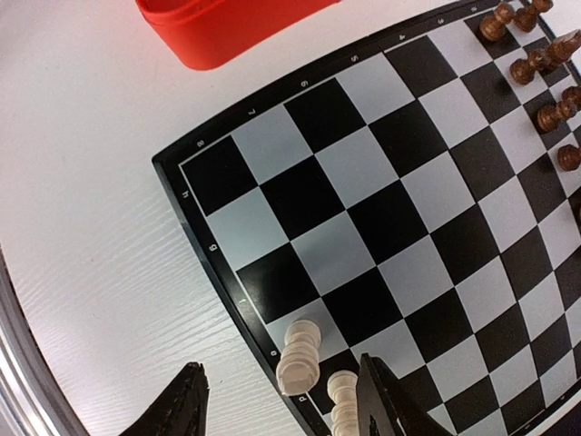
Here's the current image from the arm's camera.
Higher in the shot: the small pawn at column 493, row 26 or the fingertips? the small pawn at column 493, row 26
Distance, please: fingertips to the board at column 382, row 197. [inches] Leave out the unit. 3.8
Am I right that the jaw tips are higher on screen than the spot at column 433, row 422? yes
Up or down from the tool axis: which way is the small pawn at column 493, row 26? up
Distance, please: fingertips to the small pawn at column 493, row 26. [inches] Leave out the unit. 8.3
